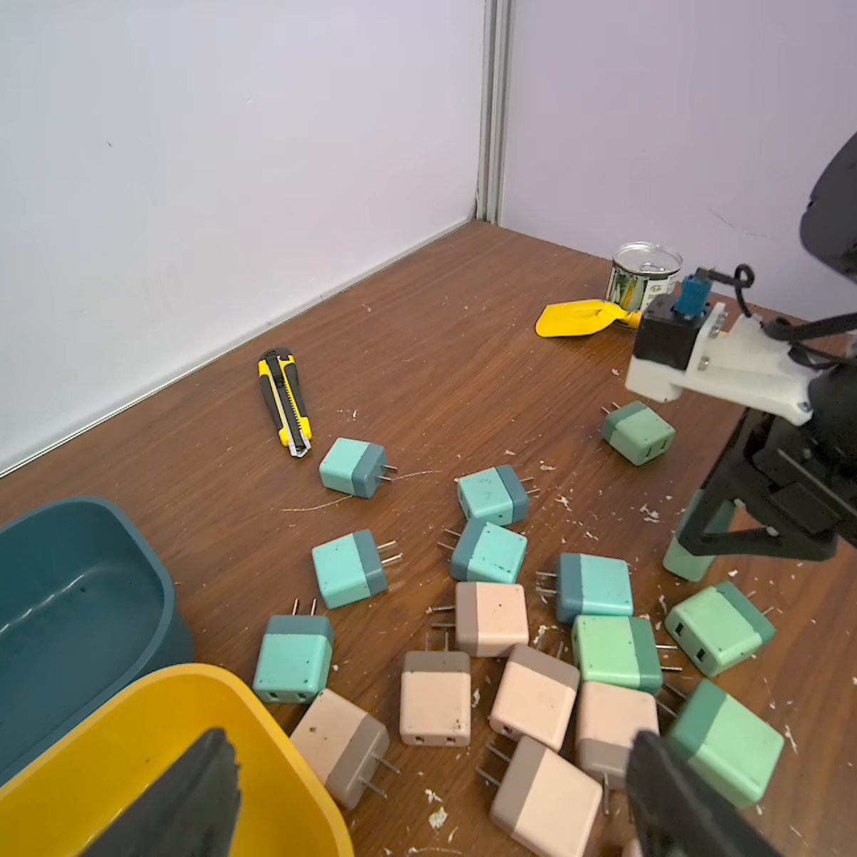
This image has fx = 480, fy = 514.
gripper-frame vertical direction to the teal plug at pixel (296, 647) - down
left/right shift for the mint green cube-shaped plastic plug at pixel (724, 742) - right by 0.160 m
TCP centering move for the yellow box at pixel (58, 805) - left by 0.182 m / down by 0.159 m
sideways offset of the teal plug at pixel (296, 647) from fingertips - left by 0.079 m
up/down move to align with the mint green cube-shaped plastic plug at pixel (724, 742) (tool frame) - down by 0.149 m
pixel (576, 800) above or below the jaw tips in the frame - below
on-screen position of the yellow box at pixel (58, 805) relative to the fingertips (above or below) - below
